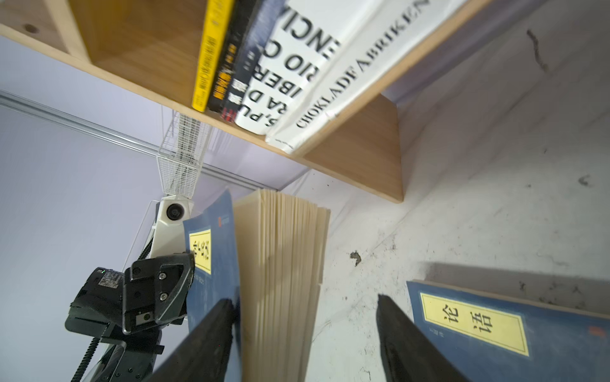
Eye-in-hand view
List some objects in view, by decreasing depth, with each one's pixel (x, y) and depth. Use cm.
- wooden bookshelf: [148, 49]; 21.5 cm
- black book: [260, 29]; 14.4 cm
- white book: [308, 36]; 14.4 cm
- black book: [239, 24]; 13.9 cm
- white book: [391, 29]; 12.8 cm
- yellow book: [218, 12]; 12.7 cm

